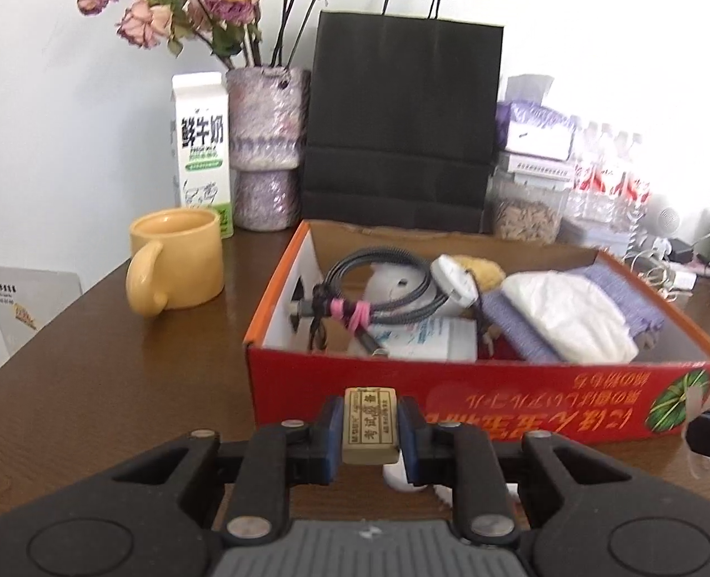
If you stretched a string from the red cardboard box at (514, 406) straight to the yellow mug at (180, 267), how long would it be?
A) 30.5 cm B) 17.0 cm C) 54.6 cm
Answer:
A)
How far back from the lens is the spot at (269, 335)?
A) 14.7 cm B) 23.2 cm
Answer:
B)
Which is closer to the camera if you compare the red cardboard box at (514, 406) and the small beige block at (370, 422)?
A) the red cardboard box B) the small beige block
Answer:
B)
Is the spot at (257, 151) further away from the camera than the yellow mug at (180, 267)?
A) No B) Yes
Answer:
B)
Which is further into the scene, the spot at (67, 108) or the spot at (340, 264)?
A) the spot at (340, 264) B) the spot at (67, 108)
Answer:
B)
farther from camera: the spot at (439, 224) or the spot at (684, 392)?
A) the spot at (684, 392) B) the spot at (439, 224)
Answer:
B)
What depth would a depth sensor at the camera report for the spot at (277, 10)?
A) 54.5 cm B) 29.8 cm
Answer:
A)
